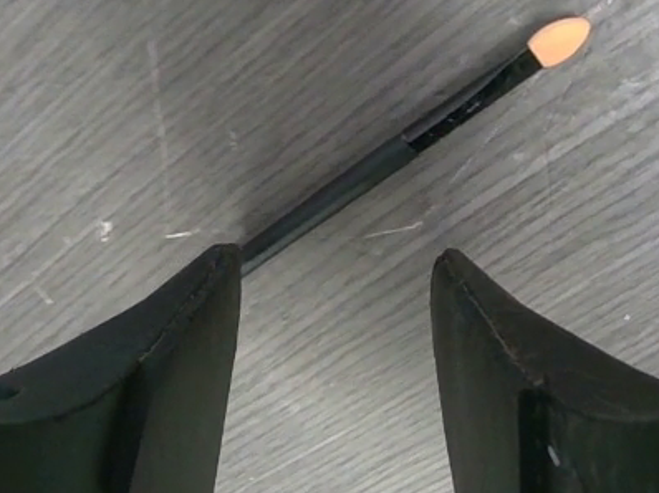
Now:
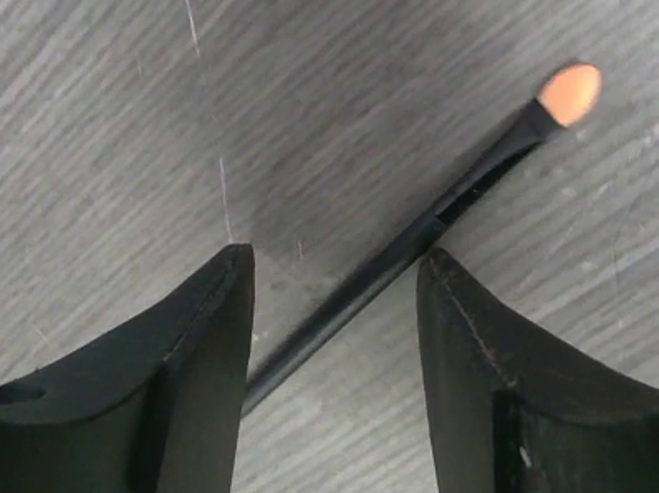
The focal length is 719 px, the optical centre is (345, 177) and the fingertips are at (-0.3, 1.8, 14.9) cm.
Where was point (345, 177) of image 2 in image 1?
[280, 63]
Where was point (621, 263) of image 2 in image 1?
[553, 154]
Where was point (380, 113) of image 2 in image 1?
out of view
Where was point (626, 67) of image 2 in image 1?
out of view
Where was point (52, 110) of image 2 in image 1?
out of view
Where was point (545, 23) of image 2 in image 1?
out of view
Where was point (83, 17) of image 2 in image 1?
out of view
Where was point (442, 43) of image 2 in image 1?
out of view
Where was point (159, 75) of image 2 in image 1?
out of view
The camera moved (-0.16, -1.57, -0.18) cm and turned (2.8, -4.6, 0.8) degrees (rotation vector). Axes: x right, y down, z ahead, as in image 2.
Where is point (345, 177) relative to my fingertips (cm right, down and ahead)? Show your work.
In image 1: (280, 63)
Lens distortion: small
Corrected for the turn = (280, 63) rotated by (-2.8, 4.6, -0.8) degrees = (337, 100)
Disparity in y = 100 - 177 = -77 px
Pixels from centre = 100 - 177 = -77 px
Depth = (focal length * move down - pixels from centre * move ahead) / disparity = (719 * (-1.57) - (-77) * (-0.18)) / (-77) = (-1128.83 - 13.86) / (-77) = -1142.69 / (-77) = 14.8 cm
Right of the camera = (x - centre x) * depth / focal length = (345 - 345) * 14.8 / 719 = 0.0 cm
Down from the camera = (y - centre y) * depth / focal length = (177 - 177) * 14.8 / 719 = 0.0 cm
From the fingertips = (right, down, depth) - fingertips = (0.0, 0.0, 14.8) - (-0.3, 1.8, 14.9) = (0.3, -1.8, -0.1) cm
Between the fingers? maybe
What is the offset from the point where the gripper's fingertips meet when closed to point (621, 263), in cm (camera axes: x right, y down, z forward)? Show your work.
In image 1: (553, 154)
Lens distortion: small
Corrected for the turn = (553, 154) rotated by (-2.8, 4.6, -0.8) degrees = (617, 186)
Disparity in y = 186 - 263 = -77 px
Pixels from centre = 186 - 177 = 9 px
Depth = (focal length * move down - pixels from centre * move ahead) / disparity = (719 * (-1.57) - 9 * (-0.18)) / (-77) = (-1128.83 - (-1.62)) / (-77) = -1127.21 / (-77) = 14.6 cm
Right of the camera = (x - centre x) * depth / focal length = (621 - 345) * 14.6 / 719 = 5.6 cm
Down from the camera = (y - centre y) * depth / focal length = (263 - 177) * 14.6 / 719 = 1.7 cm
From the fingertips = (right, down, depth) - fingertips = (5.6, 1.7, 14.6) - (-0.3, 1.8, 14.9) = (5.9, -0.1, -0.3) cm
Between the fingers? no
